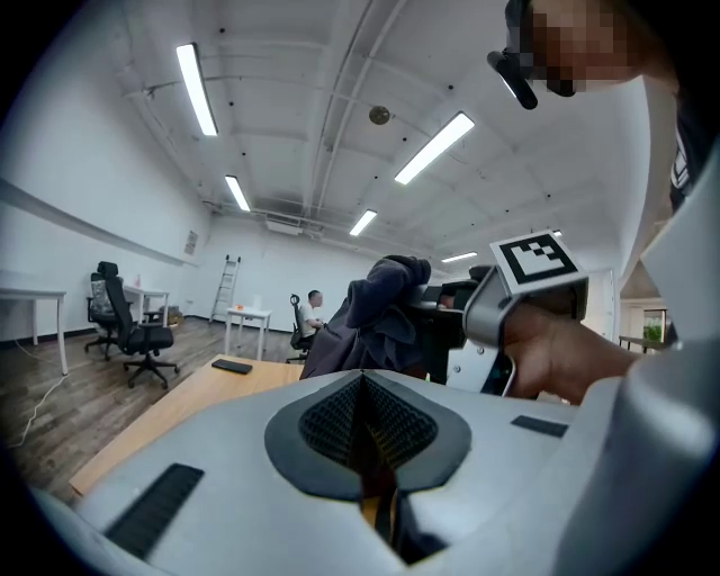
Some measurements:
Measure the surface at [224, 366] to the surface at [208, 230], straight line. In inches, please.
202.6
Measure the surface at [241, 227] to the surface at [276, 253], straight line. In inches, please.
51.6
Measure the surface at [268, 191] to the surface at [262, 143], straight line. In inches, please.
58.7
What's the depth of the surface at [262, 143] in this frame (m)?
2.119
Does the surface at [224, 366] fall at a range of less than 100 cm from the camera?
Yes
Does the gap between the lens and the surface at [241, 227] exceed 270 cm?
Yes
